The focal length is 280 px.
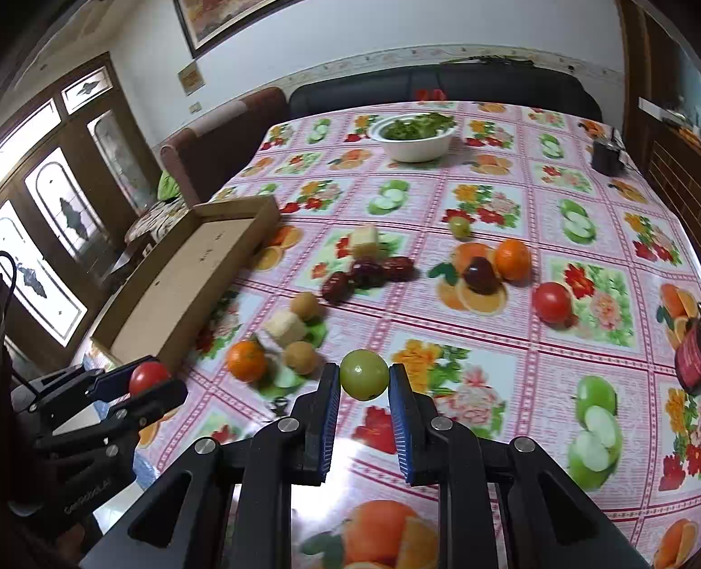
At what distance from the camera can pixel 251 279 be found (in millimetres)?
314

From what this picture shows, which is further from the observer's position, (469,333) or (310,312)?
(310,312)

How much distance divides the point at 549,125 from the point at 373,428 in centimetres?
61.5

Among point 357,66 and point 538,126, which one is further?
point 357,66

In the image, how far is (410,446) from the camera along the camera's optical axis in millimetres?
65

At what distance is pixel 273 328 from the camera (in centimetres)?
21.6

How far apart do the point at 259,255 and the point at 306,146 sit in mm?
358

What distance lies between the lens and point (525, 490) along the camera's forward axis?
0.040 m

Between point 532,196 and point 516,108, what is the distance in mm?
321

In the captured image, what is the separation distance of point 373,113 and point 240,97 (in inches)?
77.35

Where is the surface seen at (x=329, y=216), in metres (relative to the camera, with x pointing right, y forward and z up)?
(-0.028, 0.365, 0.091)

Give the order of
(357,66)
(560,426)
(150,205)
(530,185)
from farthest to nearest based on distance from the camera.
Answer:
(150,205) > (357,66) > (530,185) > (560,426)

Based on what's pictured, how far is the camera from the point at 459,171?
0.364m

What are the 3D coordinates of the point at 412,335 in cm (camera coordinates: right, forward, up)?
(4.8, 21.3, -4.0)

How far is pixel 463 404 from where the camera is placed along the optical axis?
6.38 inches

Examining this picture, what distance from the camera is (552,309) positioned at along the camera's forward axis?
169 mm

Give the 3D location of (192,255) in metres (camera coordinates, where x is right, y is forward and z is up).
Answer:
(-0.250, 0.390, 0.049)

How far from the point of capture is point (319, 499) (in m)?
0.138

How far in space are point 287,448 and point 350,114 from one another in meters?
0.663

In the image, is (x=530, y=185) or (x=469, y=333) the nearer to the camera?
(x=469, y=333)

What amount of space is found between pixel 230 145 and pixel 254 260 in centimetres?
144.7

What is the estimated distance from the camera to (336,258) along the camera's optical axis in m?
0.301

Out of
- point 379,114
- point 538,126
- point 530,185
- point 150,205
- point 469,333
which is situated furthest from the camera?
point 150,205
